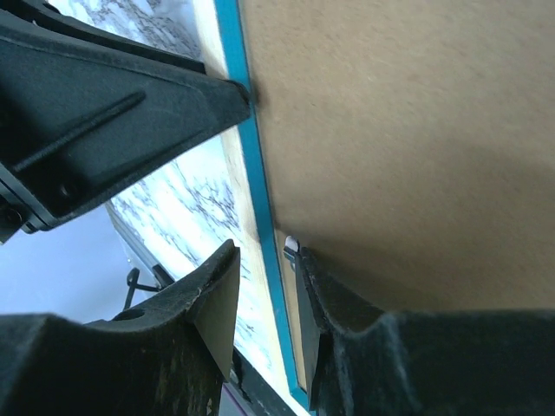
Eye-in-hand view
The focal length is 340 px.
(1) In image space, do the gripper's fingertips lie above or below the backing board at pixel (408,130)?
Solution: below
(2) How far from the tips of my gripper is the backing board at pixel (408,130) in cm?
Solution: 8.3 cm
